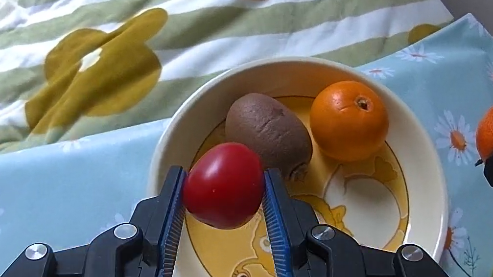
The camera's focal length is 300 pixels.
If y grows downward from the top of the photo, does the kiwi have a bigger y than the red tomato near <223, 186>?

no

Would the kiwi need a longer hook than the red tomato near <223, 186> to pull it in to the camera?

yes

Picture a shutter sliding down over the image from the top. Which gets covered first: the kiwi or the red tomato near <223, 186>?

the kiwi

